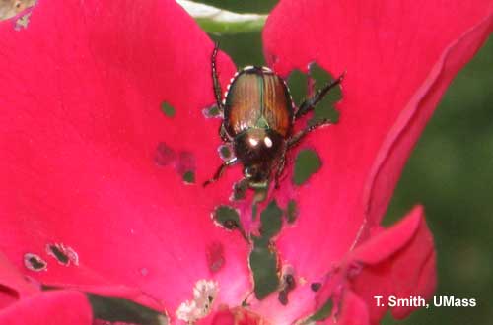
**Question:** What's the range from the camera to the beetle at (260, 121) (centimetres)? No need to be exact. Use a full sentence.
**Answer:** The distance from the camera to the beetle at (260, 121) is 16 cm.

